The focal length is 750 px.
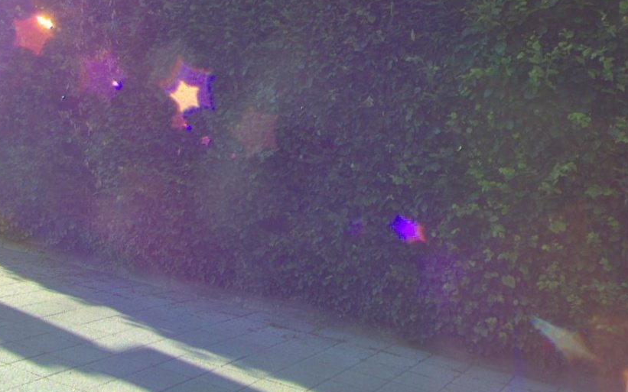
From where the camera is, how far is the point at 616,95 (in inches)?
194

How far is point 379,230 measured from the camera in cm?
576

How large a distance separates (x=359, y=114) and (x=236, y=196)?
1.33m

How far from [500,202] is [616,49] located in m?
1.20

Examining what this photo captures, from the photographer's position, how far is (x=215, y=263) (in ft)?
21.4

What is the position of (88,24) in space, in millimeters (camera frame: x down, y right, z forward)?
(-1610, -2199, 7188)

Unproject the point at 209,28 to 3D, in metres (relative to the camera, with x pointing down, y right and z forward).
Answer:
(-1.34, -0.87, 6.19)

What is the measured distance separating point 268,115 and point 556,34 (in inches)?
88.0

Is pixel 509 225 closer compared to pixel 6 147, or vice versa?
pixel 509 225

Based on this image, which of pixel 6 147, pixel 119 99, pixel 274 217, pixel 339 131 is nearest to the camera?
pixel 339 131

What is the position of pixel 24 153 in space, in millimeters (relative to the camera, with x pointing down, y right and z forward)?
(-399, -2871, 7287)

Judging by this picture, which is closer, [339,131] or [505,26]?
[505,26]

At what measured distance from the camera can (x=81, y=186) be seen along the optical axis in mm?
7701

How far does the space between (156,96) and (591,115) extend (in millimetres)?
3490

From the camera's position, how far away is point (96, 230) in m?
7.21

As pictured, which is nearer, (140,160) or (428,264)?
(428,264)

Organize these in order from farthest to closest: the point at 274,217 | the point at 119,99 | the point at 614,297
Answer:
the point at 119,99, the point at 274,217, the point at 614,297

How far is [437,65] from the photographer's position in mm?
5431

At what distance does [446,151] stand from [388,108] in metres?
0.52

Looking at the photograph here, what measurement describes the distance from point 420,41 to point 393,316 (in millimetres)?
1978

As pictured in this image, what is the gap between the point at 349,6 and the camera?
5.70 meters

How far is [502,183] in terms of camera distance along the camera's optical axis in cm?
532

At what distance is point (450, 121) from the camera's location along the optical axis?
5471 millimetres
